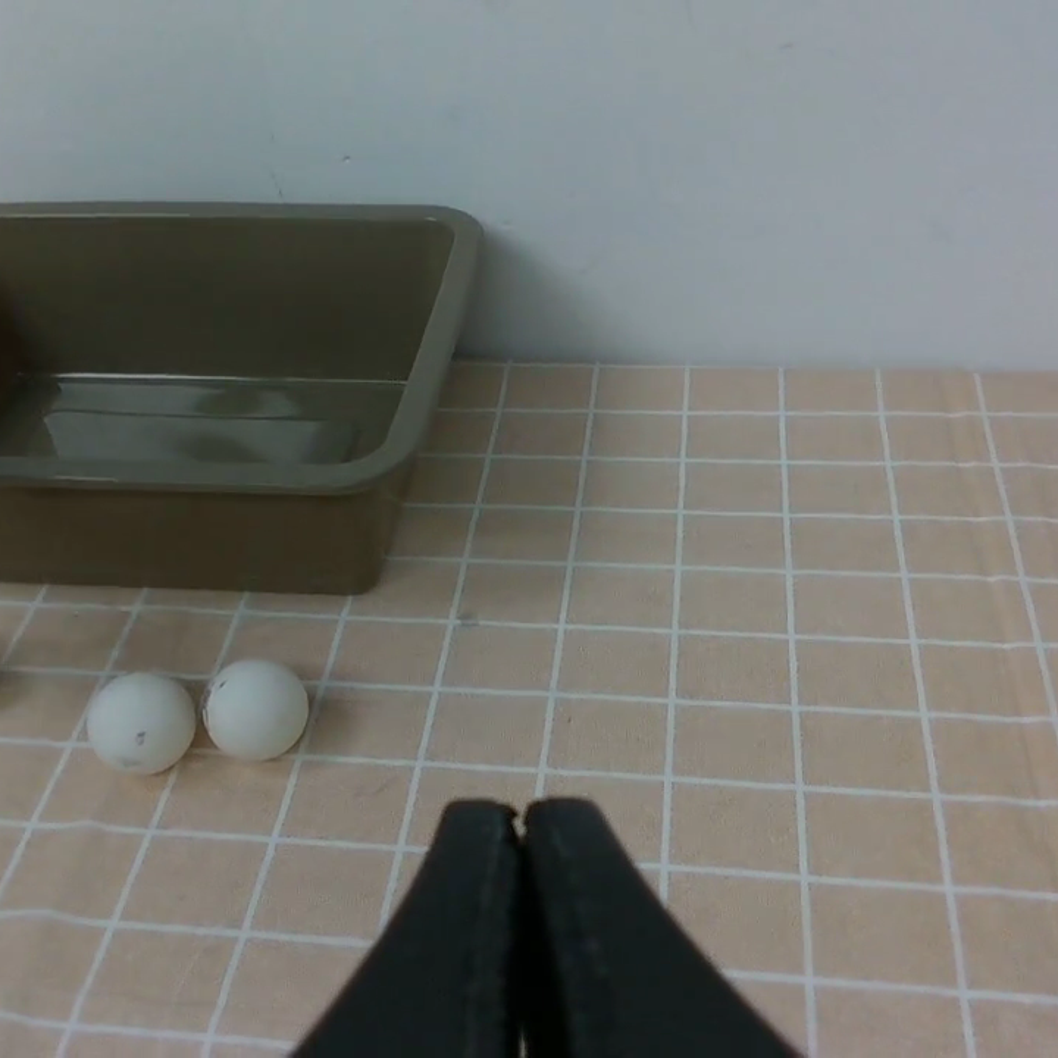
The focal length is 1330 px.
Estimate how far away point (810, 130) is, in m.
0.612
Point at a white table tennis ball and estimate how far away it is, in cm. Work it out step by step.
Position in the image: (254, 692)
Opposite edges: (204, 710), (307, 710)
Span in the image = 307 - 204 = 103 px
True span ≈ 3.9 cm
Distance = focal length * true span / span in the image = 1330 * 3.9 / 103 = 50.4 cm
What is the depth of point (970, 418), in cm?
64.6
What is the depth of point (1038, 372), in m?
0.669
